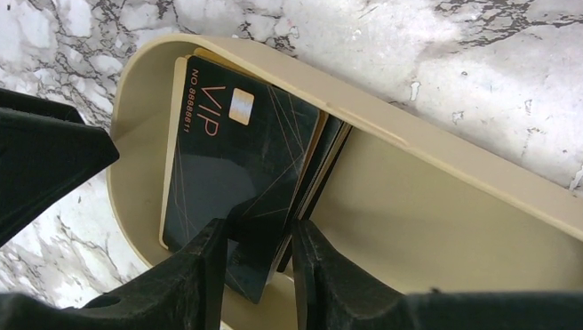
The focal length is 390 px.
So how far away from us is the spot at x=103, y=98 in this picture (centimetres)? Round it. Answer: It's about 22 centimetres away.
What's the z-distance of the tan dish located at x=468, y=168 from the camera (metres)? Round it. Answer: Its depth is about 0.10 metres.
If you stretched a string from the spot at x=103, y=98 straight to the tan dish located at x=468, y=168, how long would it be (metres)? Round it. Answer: About 0.20 metres.
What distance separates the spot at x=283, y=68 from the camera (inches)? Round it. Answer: Estimated at 5 inches.
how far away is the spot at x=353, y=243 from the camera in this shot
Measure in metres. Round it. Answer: It's 0.16 metres away.
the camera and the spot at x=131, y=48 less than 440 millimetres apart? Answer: Yes
